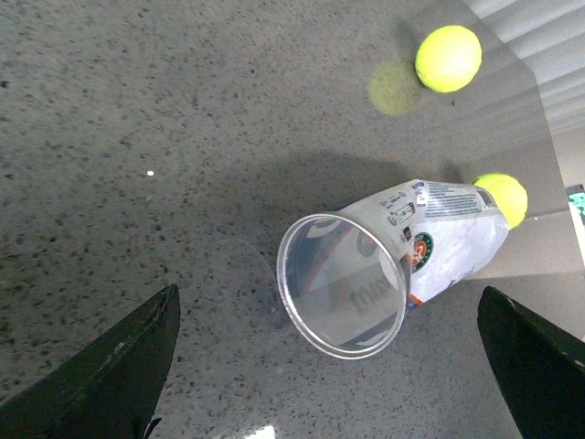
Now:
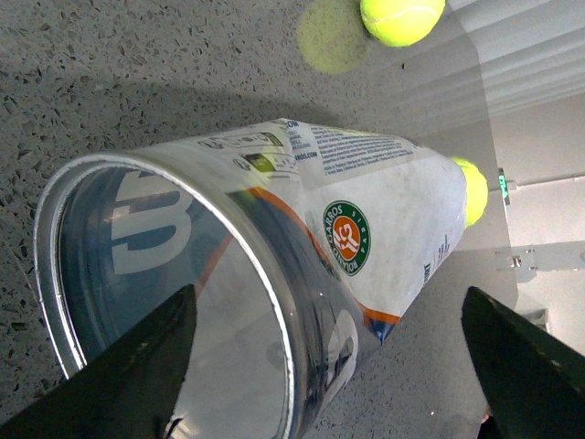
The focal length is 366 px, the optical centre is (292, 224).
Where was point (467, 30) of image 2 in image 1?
[521, 57]
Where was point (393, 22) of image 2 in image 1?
[441, 77]
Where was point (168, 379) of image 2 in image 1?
on the gripper
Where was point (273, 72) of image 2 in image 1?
[359, 124]
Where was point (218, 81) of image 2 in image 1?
[330, 134]
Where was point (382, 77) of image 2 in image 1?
[436, 114]
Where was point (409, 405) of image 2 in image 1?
[467, 368]
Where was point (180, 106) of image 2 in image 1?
[314, 151]
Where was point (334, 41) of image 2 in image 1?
[397, 95]
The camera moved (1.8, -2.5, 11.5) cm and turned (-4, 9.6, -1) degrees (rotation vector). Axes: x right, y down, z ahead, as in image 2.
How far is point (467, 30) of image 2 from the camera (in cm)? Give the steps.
Match in image 1: (521, 57)
Lens distortion: small
Without the rotation = (521, 57) rotated by (4, -9.6, 1) degrees = (452, 44)
Parallax in x = 452 - 467 = -15 px
Pixels from centre = 452 - 292 = 160 px
Depth = (focal length × move right - pixels from centre × move ahead) / parallax = (366 × 1.8 - 160 × 11.5) / (-15) = (658.8 - 1840) / (-15) = -1181.2 / (-15) = 78.7 cm
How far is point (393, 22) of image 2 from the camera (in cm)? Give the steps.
Match in image 1: (441, 77)
Lens distortion: small
Without the rotation = (441, 77) rotated by (4, -9.6, 1) degrees = (379, 57)
Parallax in y = 57 - 22 = 35 px
Pixels from centre = 57 - 224 = -167 px
Depth = (focal length × move down - pixels from centre × move ahead) / parallax = (366 × (-2.5) - (-167) × 11.5) / 35 = (-915 - (-1920.5)) / 35 = 1005.5 / 35 = 28.7 cm
